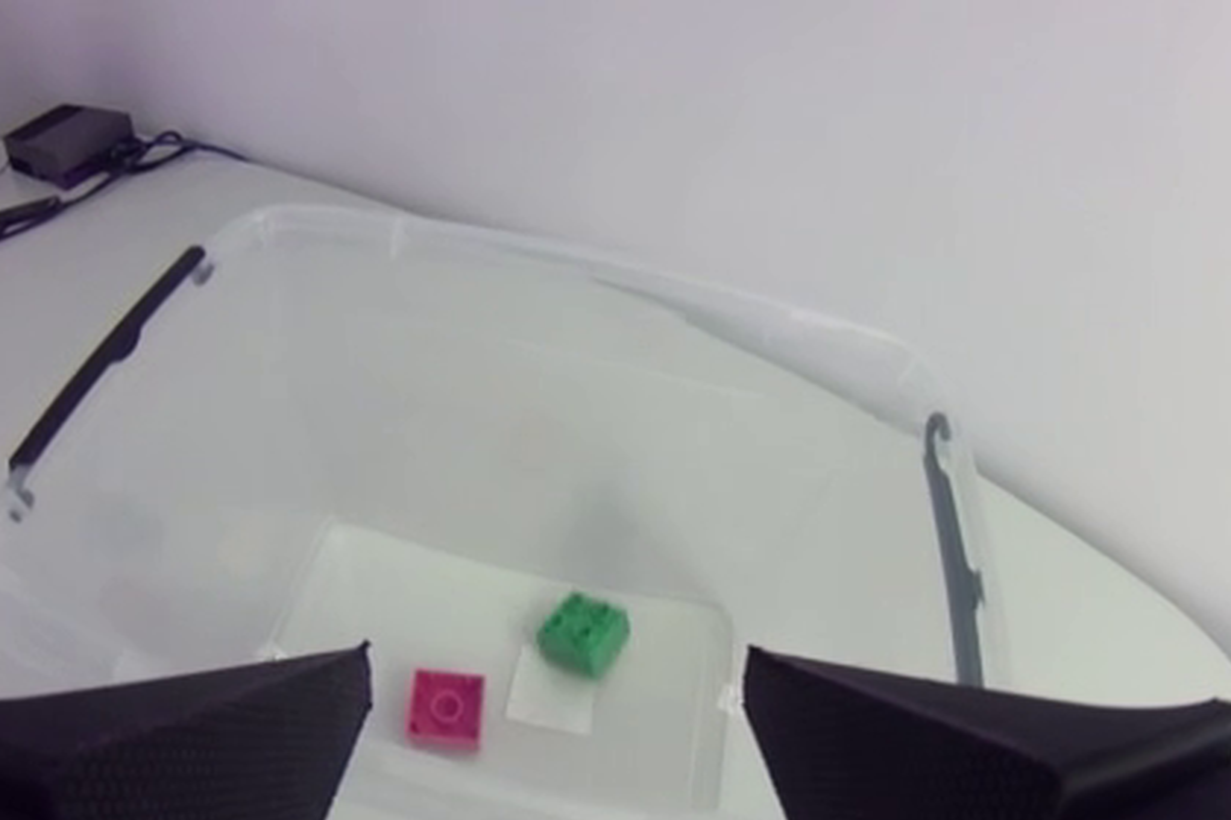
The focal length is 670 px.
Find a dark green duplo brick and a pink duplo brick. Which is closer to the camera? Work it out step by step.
Dark green duplo brick: at (590, 628), depth ≈ 31.3 cm
Pink duplo brick: at (446, 707), depth ≈ 28.3 cm
Depths: 28.3 < 31.3
Closer to the camera: pink duplo brick
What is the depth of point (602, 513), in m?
0.311
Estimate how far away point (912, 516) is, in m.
0.215
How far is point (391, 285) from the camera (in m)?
0.244
